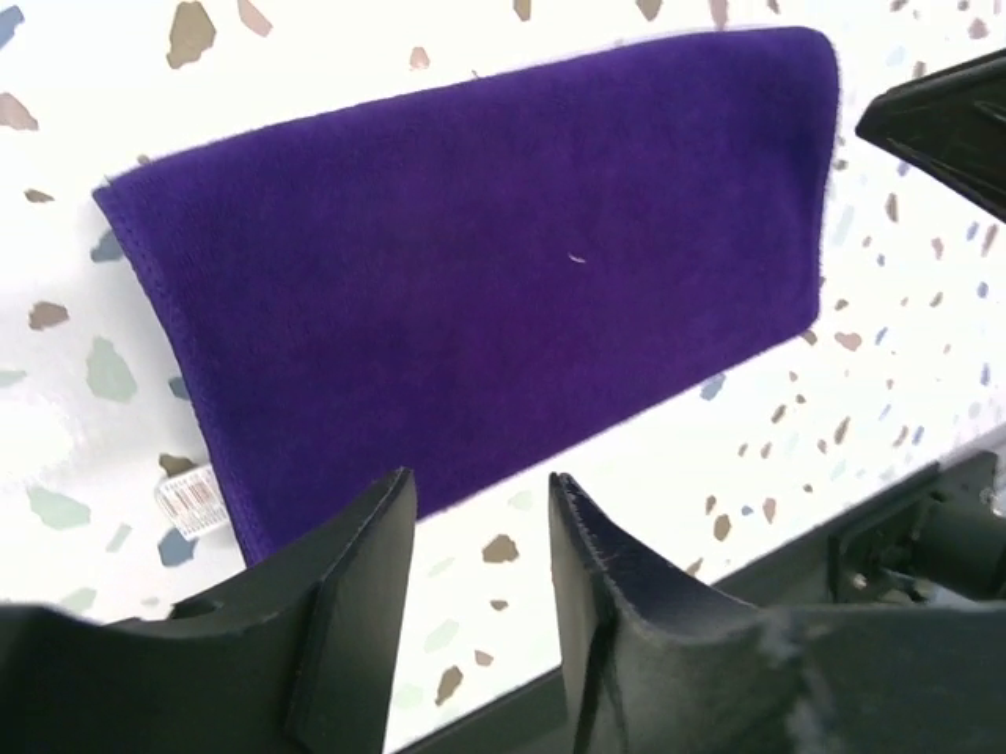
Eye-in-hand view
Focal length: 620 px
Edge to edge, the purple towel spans fifteen centimetres.
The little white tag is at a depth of twenty-one centimetres.
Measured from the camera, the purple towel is twenty-three centimetres away.
